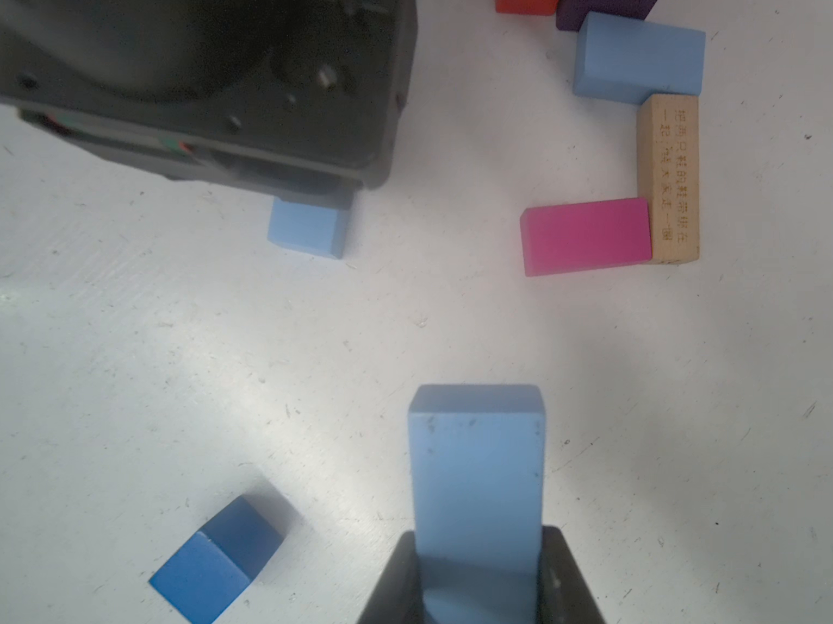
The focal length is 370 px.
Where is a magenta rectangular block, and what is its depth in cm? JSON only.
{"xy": [596, 234], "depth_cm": 16.6}
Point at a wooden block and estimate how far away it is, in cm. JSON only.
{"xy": [668, 116], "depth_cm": 17.0}
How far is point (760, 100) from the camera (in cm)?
19.2
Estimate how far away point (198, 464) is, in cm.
17.1
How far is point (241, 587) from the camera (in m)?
0.150
